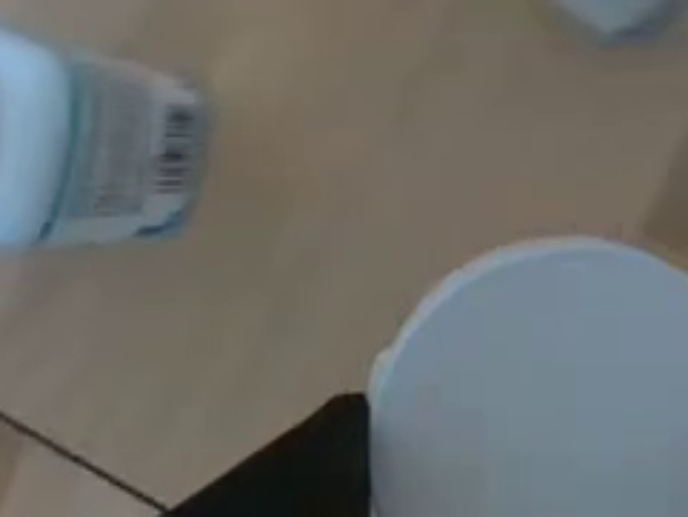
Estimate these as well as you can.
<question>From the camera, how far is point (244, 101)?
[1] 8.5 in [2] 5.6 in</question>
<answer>1</answer>
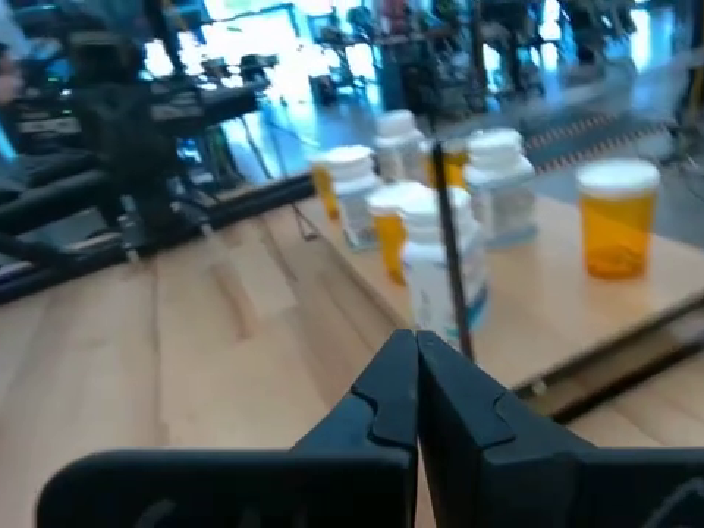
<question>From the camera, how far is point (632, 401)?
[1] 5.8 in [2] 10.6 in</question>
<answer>2</answer>
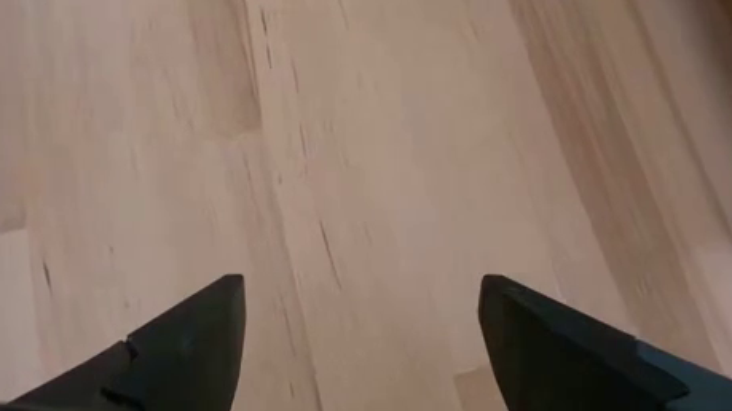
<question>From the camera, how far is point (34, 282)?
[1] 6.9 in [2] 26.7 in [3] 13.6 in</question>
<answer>1</answer>
